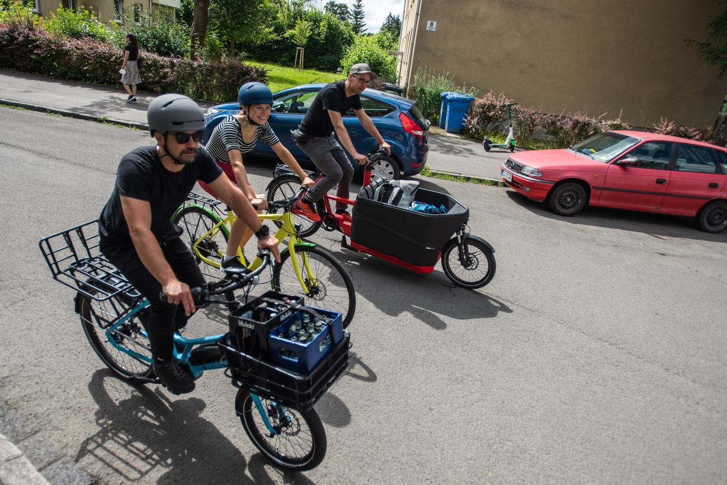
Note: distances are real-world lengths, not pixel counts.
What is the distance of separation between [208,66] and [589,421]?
13884mm

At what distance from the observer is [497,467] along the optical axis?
2928 millimetres

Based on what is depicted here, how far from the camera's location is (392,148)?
8477 millimetres

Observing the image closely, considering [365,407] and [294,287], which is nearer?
[365,407]

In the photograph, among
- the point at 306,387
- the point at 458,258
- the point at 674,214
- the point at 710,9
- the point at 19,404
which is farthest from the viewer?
the point at 710,9

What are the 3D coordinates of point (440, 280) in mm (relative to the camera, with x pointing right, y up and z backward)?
(901, -438, -5441)

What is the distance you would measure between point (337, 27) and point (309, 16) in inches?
103

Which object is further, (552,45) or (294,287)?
(552,45)

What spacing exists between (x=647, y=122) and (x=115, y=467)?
21088 mm

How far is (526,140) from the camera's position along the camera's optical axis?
14.8m

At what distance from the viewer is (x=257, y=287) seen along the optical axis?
4598 millimetres

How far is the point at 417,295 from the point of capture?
5.00 m

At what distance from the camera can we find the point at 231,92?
1405 cm

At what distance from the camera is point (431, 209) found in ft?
16.7

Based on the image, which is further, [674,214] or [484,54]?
[484,54]

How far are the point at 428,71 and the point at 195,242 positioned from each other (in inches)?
604

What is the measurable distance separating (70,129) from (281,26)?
32.4 m

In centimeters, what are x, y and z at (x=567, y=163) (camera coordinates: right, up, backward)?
(376, 146, -857)

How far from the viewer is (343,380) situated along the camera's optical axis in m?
3.55

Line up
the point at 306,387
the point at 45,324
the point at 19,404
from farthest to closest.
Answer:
the point at 45,324
the point at 19,404
the point at 306,387

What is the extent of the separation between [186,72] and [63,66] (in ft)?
16.7

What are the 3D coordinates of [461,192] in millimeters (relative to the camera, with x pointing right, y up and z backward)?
(1931, 992, -9203)

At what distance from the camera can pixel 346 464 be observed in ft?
9.26
